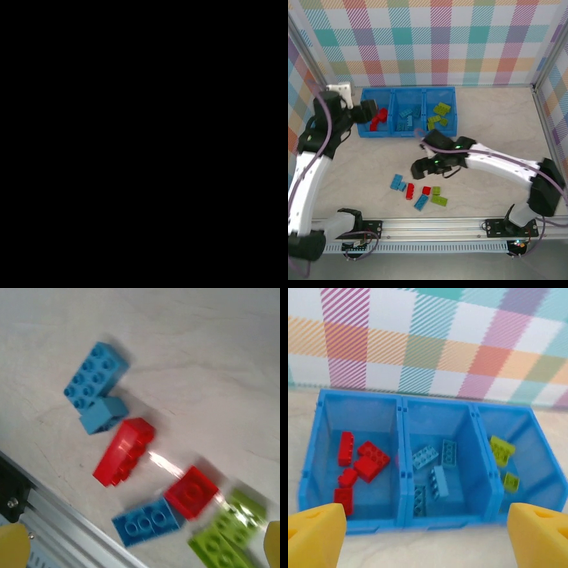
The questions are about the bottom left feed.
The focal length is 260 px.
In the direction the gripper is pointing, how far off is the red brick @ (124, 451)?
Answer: 122 mm
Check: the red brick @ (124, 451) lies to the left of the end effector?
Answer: yes
